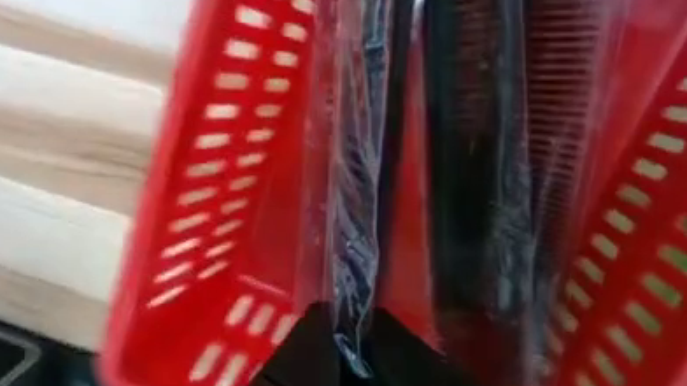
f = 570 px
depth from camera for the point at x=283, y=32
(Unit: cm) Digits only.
14
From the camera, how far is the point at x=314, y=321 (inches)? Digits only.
4
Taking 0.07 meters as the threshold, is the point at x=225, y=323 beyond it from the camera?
yes
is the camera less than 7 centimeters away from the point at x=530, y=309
no
